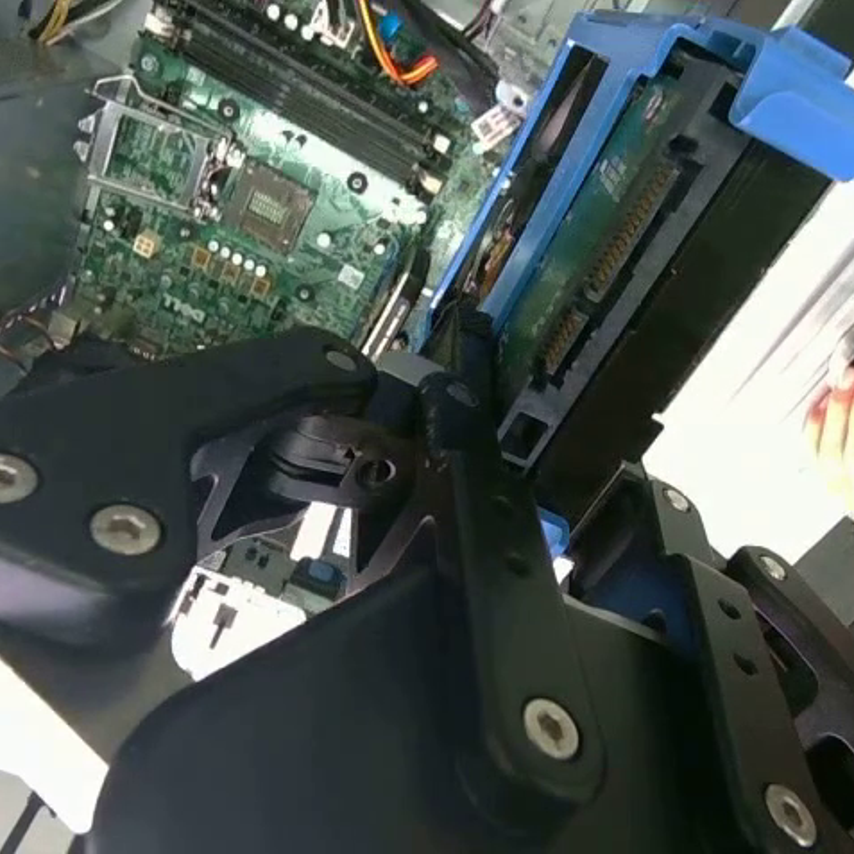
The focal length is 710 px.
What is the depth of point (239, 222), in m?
0.40
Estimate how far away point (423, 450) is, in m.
0.11
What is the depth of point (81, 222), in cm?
40.2
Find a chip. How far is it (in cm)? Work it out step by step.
Location: (271, 204)
Edge pixels: (235, 190), (303, 224)
Size in the image = √((303 − 235)² + (224 − 190)²) = 76 px
True size ≈ 4.1 cm
Distance = focal length × true size ÷ size in the image = 710 × 4.1 ÷ 76 = 38.3 cm
